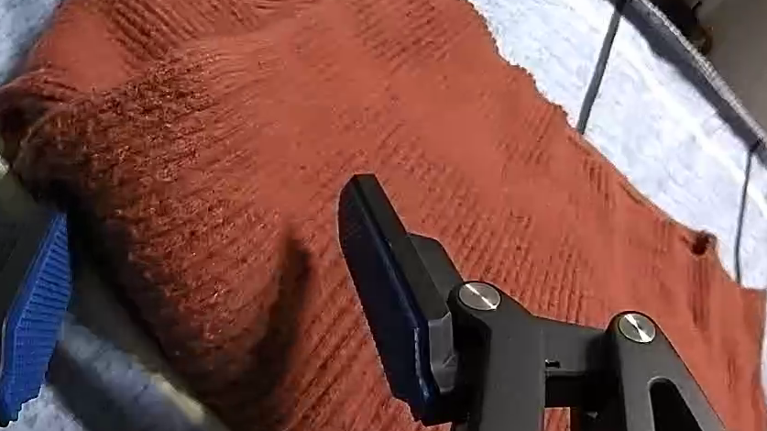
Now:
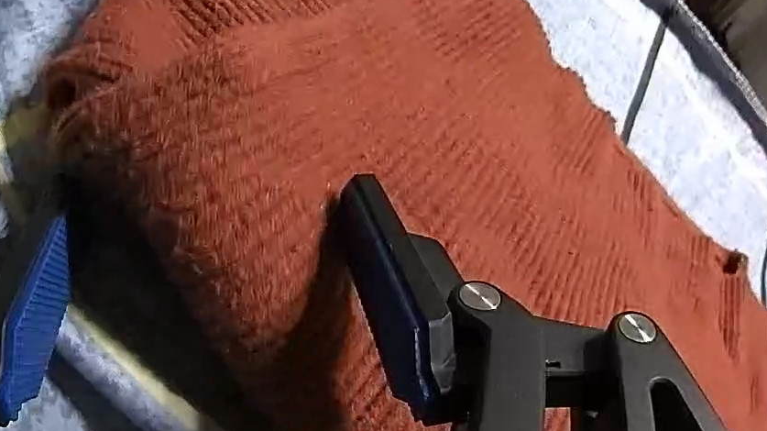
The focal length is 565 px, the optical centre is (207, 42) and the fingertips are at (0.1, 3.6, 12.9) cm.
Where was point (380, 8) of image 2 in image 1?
[321, 20]
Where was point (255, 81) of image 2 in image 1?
[210, 94]
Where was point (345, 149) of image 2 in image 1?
[290, 159]
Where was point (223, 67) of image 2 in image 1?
[179, 82]
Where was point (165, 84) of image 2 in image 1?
[122, 100]
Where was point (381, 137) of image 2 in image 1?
[324, 146]
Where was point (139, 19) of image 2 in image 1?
[80, 49]
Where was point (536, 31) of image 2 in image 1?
[481, 32]
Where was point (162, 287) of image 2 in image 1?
[116, 292]
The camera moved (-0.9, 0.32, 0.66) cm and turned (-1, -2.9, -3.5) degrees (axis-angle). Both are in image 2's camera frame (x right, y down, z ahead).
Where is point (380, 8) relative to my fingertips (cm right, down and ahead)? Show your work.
Same point in image 1: (321, 20)
Lens distortion: too large to triangulate
Estimated depth ≈ 16.0 cm
Right of the camera ≈ 5.1 cm
Down from the camera ≈ -1.0 cm
From the fingertips = (right, down, depth) - fingertips = (5.1, -1.0, 16.0) - (0.1, 3.6, 12.9) = (5.0, -4.6, 3.1) cm
Between the fingers? no
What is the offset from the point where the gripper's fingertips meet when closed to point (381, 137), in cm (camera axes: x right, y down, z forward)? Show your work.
Same point in image 1: (324, 146)
Lens distortion: too large to triangulate
Estimated depth ≈ 13.1 cm
Right of the camera ≈ 4.2 cm
Down from the camera ≈ 2.3 cm
From the fingertips = (right, down, depth) - fingertips = (4.2, 2.3, 13.1) - (0.1, 3.6, 12.9) = (4.1, -1.3, 0.2) cm
Between the fingers? maybe
